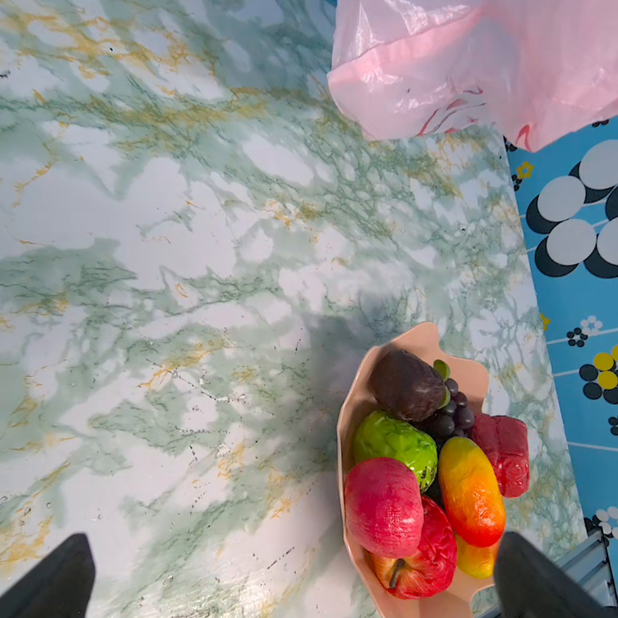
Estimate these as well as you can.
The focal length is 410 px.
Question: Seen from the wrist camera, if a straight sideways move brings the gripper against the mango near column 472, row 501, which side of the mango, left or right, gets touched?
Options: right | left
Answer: left

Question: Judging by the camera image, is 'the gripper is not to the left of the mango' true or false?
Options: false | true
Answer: false

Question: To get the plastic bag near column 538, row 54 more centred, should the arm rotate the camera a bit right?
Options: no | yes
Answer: yes

